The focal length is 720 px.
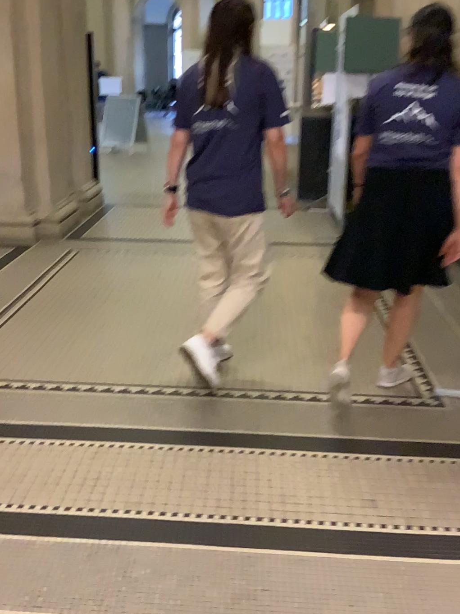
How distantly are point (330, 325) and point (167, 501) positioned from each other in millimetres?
1868

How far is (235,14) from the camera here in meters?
2.99

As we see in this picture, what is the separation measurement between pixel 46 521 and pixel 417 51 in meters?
2.18

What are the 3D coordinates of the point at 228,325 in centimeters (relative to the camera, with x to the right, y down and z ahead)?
(-1, 10, 400)

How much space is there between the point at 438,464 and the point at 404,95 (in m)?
1.41

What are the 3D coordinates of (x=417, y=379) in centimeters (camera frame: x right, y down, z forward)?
(87, 33, 336)

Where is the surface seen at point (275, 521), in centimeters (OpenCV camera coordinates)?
(15, 68, 233)

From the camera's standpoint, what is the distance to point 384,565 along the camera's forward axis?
215cm

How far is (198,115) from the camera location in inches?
121

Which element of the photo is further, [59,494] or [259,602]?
[59,494]

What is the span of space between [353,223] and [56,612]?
1869 mm

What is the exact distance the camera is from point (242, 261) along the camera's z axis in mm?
3298

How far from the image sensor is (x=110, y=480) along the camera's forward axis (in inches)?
100

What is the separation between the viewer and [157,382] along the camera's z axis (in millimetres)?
3305

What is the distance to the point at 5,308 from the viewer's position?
13.8ft

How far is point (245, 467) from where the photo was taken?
2660mm

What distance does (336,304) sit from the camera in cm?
438

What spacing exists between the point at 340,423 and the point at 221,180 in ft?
3.73

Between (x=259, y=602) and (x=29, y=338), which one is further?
(x=29, y=338)

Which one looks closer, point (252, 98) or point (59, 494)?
point (59, 494)

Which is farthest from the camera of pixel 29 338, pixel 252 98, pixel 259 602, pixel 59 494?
pixel 29 338

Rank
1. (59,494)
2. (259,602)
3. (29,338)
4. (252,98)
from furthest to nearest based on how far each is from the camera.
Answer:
1. (29,338)
2. (252,98)
3. (59,494)
4. (259,602)

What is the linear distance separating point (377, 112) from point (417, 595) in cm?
182
